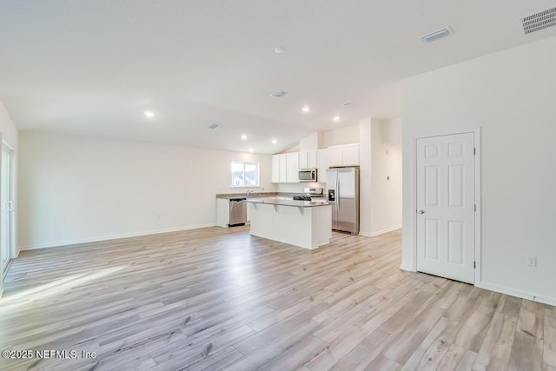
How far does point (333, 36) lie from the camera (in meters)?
2.86

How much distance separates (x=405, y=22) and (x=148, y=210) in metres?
6.77

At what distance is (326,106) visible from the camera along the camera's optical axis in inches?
211

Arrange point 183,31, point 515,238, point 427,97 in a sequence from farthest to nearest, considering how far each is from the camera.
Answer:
point 427,97 > point 515,238 > point 183,31

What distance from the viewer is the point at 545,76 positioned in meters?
2.95

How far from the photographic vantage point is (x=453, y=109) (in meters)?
3.58

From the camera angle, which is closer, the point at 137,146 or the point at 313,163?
the point at 137,146

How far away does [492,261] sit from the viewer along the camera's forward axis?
3.29 meters

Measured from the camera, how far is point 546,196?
293cm

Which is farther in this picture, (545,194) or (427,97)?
(427,97)

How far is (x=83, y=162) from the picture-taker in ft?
19.5

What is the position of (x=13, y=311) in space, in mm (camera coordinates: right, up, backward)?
(-2891, -1377, -2791)

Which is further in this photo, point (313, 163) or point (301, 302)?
point (313, 163)

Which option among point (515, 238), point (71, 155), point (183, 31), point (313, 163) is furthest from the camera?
point (313, 163)

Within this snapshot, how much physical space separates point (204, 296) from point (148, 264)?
1.79 metres

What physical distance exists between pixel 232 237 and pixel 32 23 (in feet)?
16.7

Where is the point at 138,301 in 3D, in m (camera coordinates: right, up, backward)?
(-1.63, -1.36, -2.99)

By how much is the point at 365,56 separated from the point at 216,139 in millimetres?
4986

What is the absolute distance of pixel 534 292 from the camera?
298 centimetres

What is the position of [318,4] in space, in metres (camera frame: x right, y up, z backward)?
(0.37, 1.67, -2.36)

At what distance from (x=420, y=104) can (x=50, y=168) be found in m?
7.33

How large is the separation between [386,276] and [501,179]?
1.95 meters

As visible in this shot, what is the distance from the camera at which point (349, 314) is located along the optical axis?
8.79 feet
